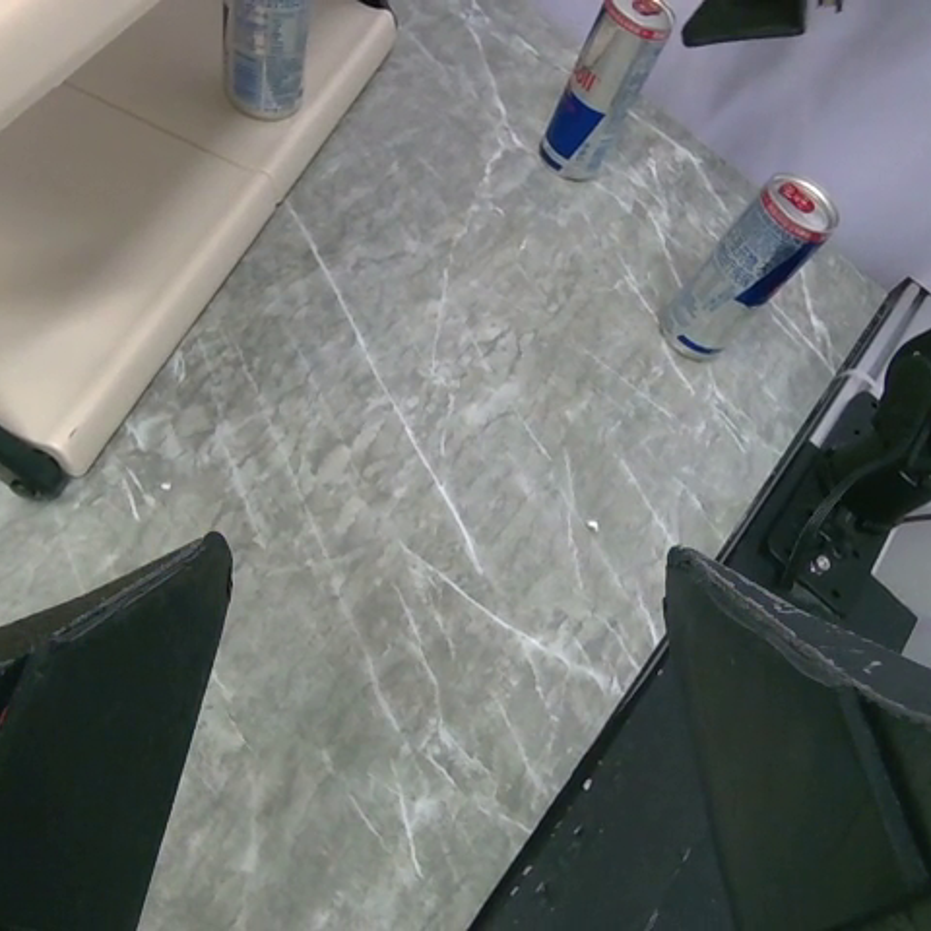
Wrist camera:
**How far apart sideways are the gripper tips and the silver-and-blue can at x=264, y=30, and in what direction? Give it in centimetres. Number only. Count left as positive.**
12.8

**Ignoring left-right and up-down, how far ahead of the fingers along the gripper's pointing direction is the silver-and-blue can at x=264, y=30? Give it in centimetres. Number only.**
41.7

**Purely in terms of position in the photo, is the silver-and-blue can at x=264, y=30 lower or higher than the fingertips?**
higher

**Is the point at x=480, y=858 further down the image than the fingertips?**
yes

